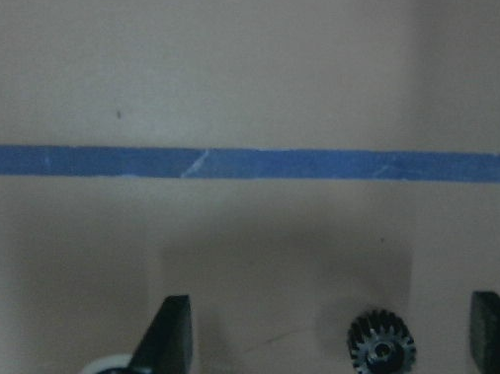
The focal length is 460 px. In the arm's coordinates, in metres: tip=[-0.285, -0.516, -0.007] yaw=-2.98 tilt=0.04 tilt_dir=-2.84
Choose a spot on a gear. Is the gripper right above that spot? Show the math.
Gear: at (382, 348)
Spot straight below the gripper: (327, 303)
Offset right in the image ≈ 0.017 m
Offset up in the image ≈ -0.013 m
Image right, in the arm's axes = (cos(yaw), sin(yaw)) = (cos(-2.98), sin(-2.98)) = (-0.987, -0.161)
Image up, in the arm's axes = (-sin(yaw), cos(yaw)) = (0.161, -0.987)
Move = offset right × image right + offset up × image up = 0.017 × (-0.987, -0.161) + (-0.013) × (0.161, -0.987) = (-0.019, 0.010) m
Goal = tip + move = (-0.285, -0.516) + (-0.019, 0.010) = (-0.304, -0.506) m
Distance to move = √((-0.019)² + 0.010²) = 0.021 m
Lined up (within 0.02 m)? 0.021 ≥ 0.02, so no
